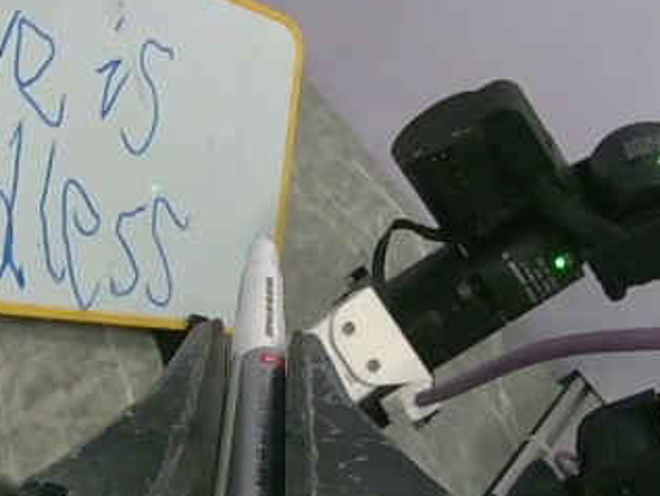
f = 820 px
The distance between the camera and point <521, 467> comes out to 672 millimeters.
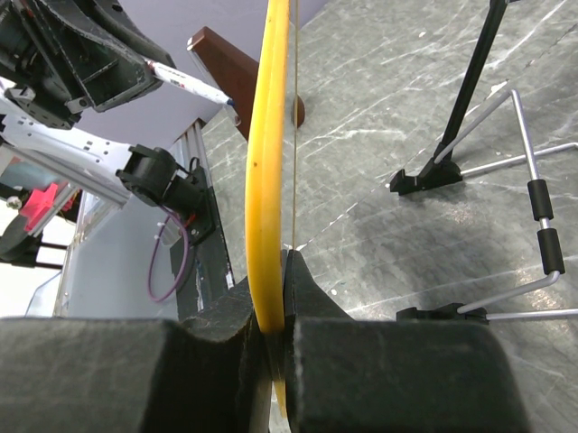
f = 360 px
The distance between the camera and point <216, 308> comes out to 85 millimeters.
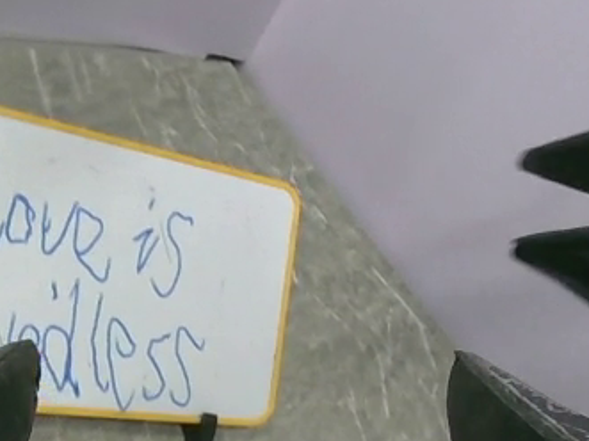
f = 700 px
The distance between the camera and point <57, 82> comes out to 806 millimeters.
